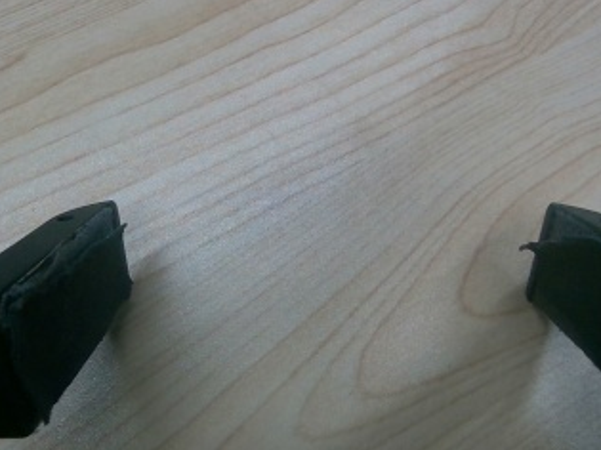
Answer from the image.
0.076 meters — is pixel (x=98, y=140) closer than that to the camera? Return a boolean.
false

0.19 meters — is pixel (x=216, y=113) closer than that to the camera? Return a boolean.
true

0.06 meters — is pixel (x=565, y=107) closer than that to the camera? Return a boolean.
false

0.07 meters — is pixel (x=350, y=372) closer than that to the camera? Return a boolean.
false

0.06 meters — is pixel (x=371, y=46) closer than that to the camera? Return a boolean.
false

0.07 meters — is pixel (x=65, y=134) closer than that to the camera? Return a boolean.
false

